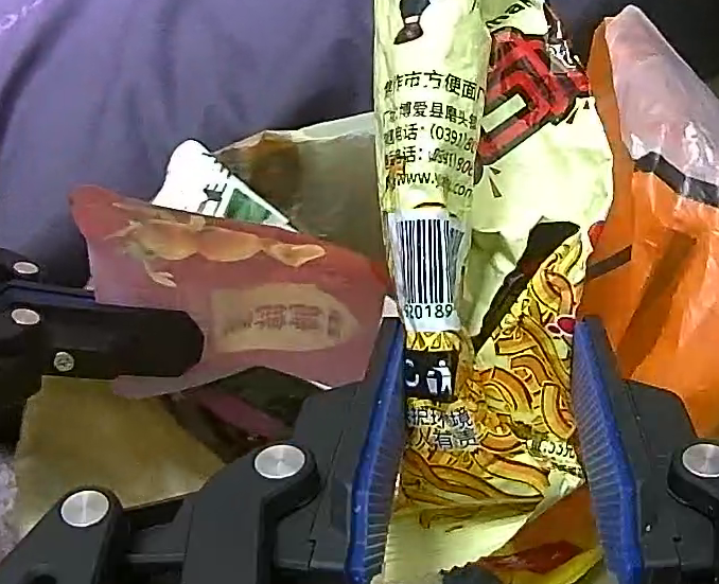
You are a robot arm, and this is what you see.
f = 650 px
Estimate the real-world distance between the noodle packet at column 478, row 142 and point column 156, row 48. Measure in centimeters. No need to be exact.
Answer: about 27 cm
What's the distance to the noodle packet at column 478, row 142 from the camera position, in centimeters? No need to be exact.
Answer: about 12 cm
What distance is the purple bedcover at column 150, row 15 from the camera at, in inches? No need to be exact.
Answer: about 14 in
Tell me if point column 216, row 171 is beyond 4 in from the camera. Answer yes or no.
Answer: yes
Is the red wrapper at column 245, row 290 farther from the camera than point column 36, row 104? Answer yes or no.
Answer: no
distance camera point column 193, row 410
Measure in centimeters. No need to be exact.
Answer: about 20 cm
